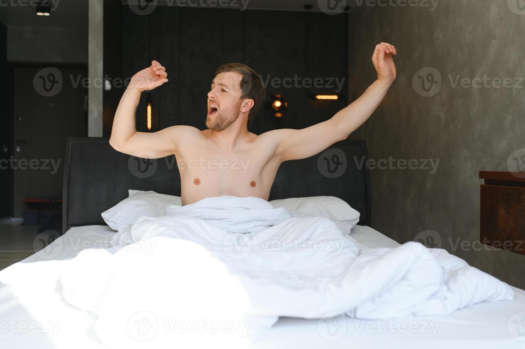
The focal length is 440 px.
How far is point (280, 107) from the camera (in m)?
4.812
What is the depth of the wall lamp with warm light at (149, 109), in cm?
441.0
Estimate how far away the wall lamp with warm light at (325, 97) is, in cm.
477.3
